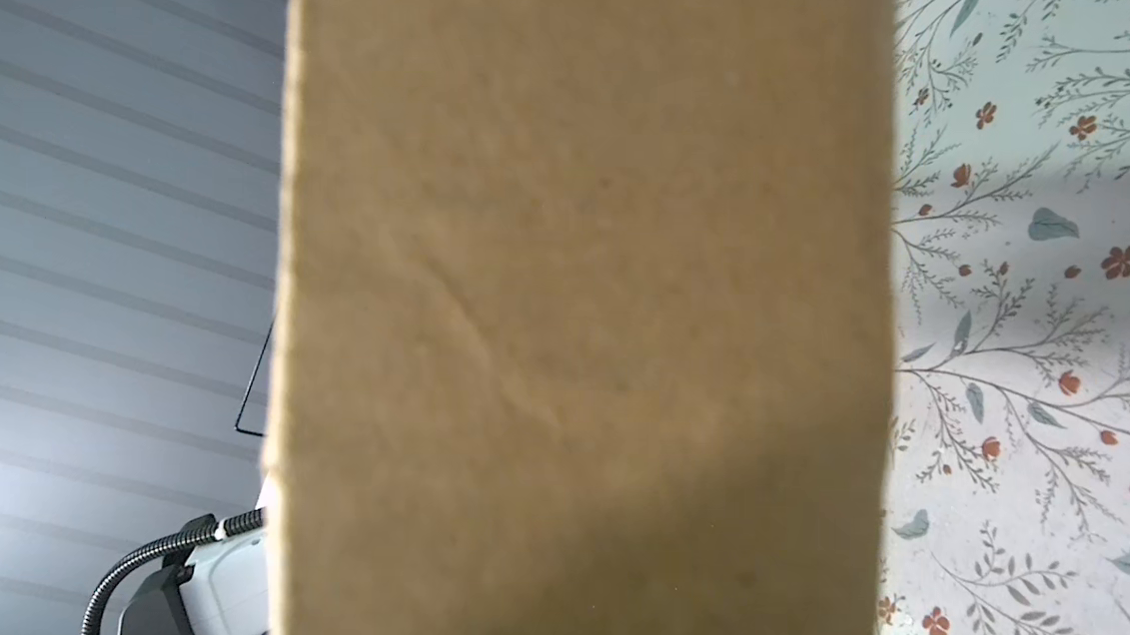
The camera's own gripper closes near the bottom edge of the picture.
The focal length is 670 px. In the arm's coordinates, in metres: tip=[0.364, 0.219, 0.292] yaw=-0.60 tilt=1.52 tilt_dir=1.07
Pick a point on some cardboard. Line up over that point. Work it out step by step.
Cardboard: pixel (583, 339)
Where the gripper would land: below the image
Error right in the image ≈ 0.051 m
Error up in the image ≈ -0.010 m, after correcting for the viewing angle (in raw pixels, the point is above the landing spot)
Image right, in the arm's axes = (cos(yaw), sin(yaw)) = (cos(-0.60), sin(-0.60)) = (0.825, -0.565)
Image up, in the arm's axes = (-sin(yaw), cos(yaw)) = (0.565, 0.825)
Move = error right * image right + error up * image up = 0.051 * (0.825, -0.565) + (-0.010) * (0.565, 0.825) = (0.036, -0.037) m
New position = tip + move = (0.364, 0.219) + (0.036, -0.037) = (0.400, 0.182) m
Distance to move = sqrt(0.036^2 + (-0.037)^2) = 0.052 m
Lined up to begin with (within 0.02 m)? 0.052 >= 0.02, so no
